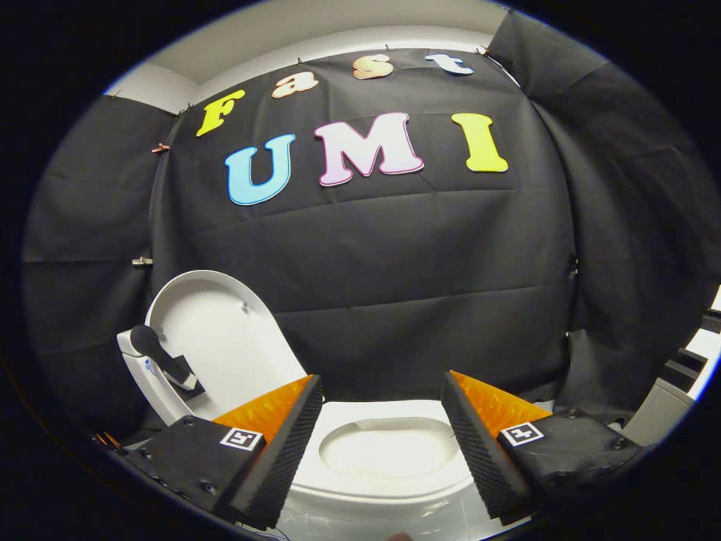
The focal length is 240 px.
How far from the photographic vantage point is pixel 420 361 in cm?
78.5

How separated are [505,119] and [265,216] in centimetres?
104.5

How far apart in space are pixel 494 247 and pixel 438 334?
15.36 inches

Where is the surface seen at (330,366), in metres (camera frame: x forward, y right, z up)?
(0.838, -0.121, -0.409)

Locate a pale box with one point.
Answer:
(656, 410)

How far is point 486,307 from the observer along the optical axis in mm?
734

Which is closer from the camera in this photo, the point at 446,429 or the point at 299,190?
the point at 446,429

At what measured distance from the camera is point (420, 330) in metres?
0.777

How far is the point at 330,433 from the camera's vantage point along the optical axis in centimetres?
39.2

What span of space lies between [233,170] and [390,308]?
0.884 m

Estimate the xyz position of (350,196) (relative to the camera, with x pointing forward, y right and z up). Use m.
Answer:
(0.770, -0.037, 0.281)

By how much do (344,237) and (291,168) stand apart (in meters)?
0.364

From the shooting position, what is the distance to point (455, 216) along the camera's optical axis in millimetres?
725

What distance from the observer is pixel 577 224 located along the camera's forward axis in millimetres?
624

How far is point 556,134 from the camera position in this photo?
57.1 cm

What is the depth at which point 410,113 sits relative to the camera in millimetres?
707

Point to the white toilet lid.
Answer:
(218,331)

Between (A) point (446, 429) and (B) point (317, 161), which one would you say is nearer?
(A) point (446, 429)

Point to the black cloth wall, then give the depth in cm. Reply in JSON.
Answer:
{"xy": [420, 300], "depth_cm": 76.9}
